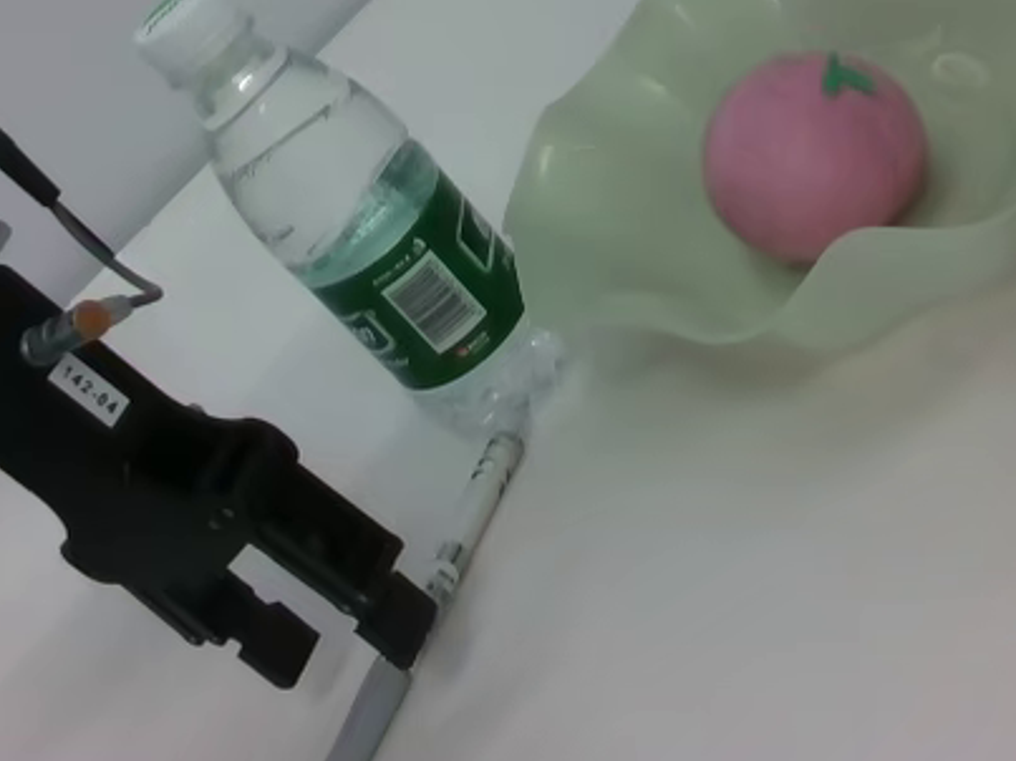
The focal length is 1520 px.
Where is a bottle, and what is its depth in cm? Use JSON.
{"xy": [326, 175], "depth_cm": 46.8}
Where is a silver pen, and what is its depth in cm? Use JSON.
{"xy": [386, 684], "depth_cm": 44.5}
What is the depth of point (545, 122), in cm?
52.8
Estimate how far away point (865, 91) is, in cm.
44.3
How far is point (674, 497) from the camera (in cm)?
43.7
